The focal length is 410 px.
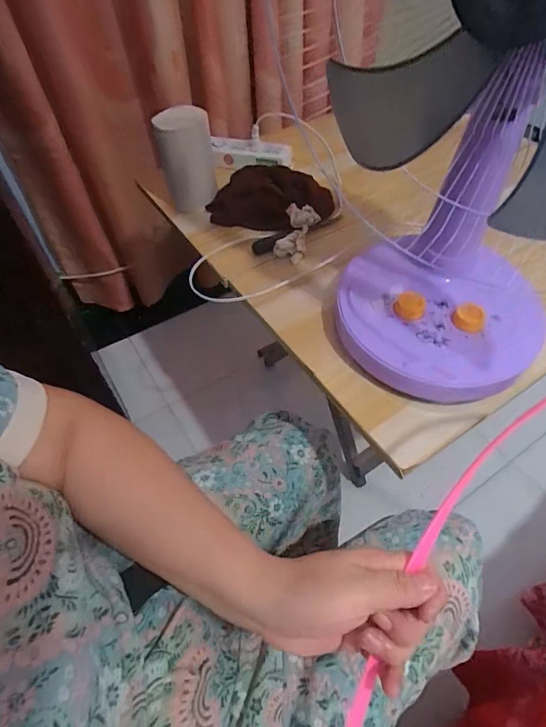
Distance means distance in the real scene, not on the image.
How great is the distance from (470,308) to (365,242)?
175 mm

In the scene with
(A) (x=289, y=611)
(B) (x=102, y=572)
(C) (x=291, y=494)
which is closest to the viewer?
(A) (x=289, y=611)

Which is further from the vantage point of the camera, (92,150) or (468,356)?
(92,150)

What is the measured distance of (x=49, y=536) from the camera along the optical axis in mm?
254

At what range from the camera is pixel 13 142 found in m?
0.895

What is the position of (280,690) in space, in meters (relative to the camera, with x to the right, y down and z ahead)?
(0.006, 0.256, 0.320)

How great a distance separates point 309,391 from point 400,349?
694mm

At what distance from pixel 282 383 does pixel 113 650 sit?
3.002 ft

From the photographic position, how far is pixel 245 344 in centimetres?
120.3

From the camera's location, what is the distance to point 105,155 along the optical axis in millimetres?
924

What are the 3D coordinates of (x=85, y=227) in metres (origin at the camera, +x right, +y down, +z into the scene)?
(-0.474, -0.344, 1.032)

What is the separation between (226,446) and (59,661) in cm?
32.9

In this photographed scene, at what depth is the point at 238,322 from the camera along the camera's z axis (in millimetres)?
1206

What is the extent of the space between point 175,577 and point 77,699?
3.59 inches

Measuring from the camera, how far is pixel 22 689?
198 millimetres

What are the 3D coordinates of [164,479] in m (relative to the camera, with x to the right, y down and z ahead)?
(-0.084, 0.090, 0.317)

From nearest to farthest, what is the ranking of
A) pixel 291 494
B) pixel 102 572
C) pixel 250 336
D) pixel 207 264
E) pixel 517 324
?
pixel 102 572
pixel 517 324
pixel 291 494
pixel 207 264
pixel 250 336

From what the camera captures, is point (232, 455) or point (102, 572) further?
point (232, 455)

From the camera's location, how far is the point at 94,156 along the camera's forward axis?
0.924 m

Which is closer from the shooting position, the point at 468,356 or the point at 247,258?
the point at 468,356

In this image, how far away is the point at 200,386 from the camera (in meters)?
1.212

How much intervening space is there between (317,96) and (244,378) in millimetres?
706

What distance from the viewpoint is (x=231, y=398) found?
1.187 meters
